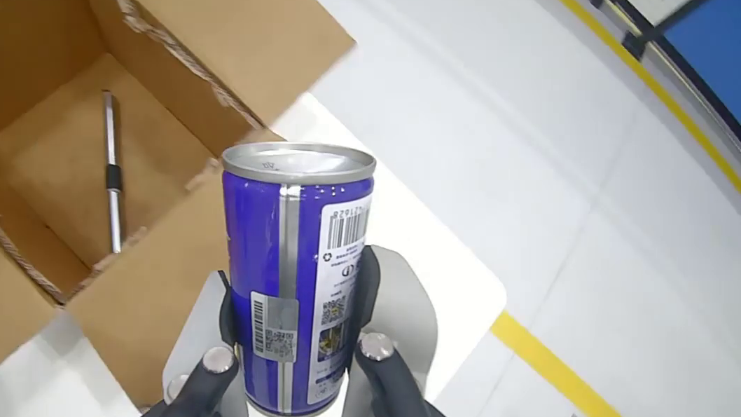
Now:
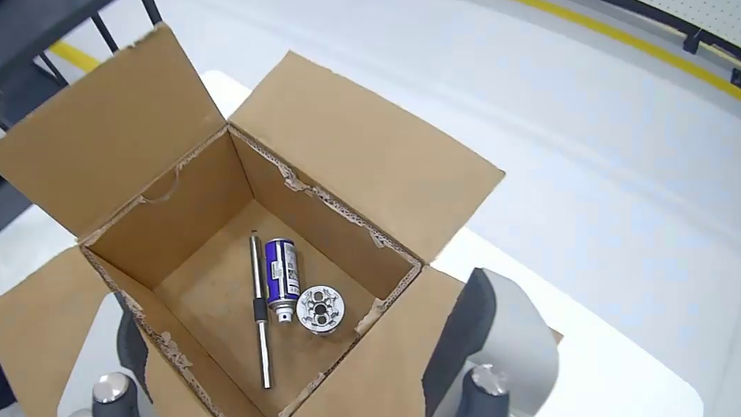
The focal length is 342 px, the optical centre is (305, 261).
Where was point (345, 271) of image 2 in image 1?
[208, 145]
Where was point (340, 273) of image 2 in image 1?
[203, 147]
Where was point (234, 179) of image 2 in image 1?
[78, 21]
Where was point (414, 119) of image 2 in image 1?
out of view
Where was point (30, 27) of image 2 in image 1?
out of view
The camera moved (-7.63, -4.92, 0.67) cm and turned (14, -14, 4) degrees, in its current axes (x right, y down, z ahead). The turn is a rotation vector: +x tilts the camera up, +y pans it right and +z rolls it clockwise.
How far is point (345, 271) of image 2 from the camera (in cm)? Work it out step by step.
Match in image 1: (208, 145)
Lens distortion: small
Corrected for the turn = (208, 145) rotated by (-14, 14, -4) degrees = (292, 239)
Disparity in x = 292 - 345 = -53 px
Pixels from centre = 292 - 305 = -13 px
Depth = (focal length × move right - pixels from centre × move ahead) / disparity = (342 × (-7.63) - (-13) × 0.67) / (-53) = (-2609.46 - (-8.71)) / (-53) = -2600.75 / (-53) = 49.1 cm
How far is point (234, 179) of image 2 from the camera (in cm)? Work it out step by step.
Match in image 1: (78, 21)
Lens distortion: too large to triangulate
Depth ≈ 49.1 cm
